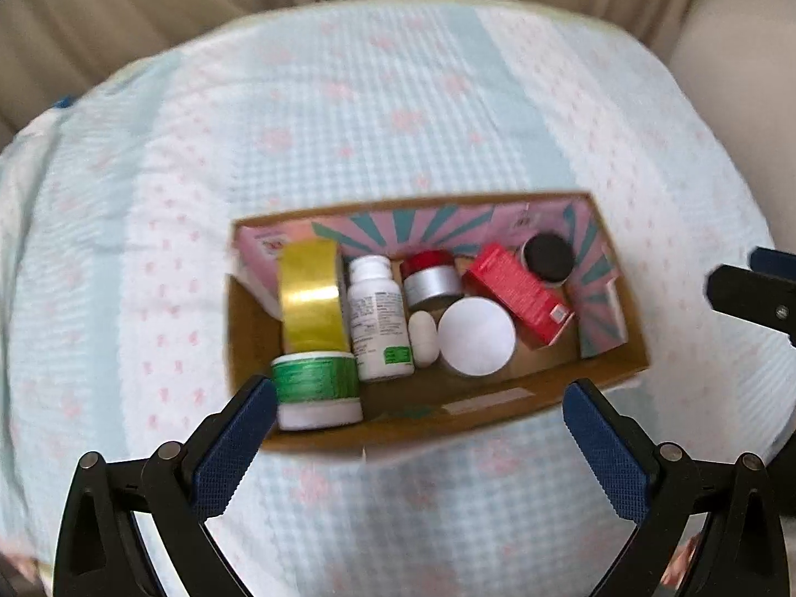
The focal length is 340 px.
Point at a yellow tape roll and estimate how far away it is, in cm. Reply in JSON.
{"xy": [312, 272], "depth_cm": 22.3}
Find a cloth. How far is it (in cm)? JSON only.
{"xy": [367, 101], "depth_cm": 39.0}
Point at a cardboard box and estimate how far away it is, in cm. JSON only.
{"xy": [600, 345], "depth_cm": 27.0}
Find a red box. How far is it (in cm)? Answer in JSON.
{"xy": [496, 275], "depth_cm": 28.8}
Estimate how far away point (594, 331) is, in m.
0.280
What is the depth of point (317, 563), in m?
0.222
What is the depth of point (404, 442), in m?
0.190
